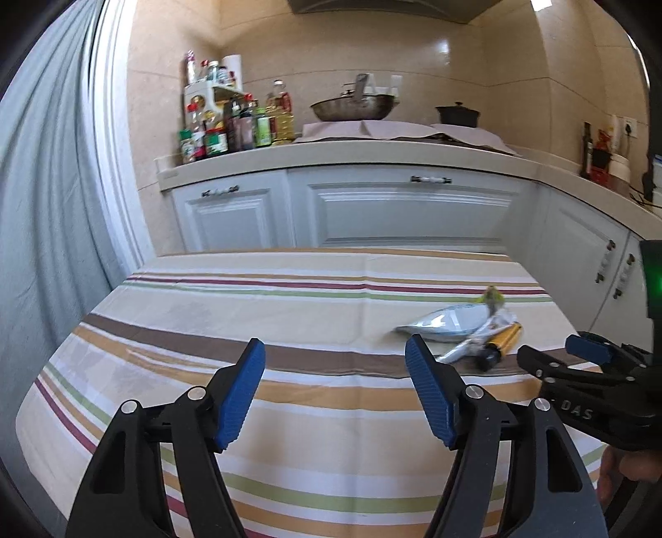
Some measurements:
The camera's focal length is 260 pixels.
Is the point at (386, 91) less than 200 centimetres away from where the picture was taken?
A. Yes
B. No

A. Yes

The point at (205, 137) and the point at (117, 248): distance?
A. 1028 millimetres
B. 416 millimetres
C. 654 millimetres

B. 416 millimetres

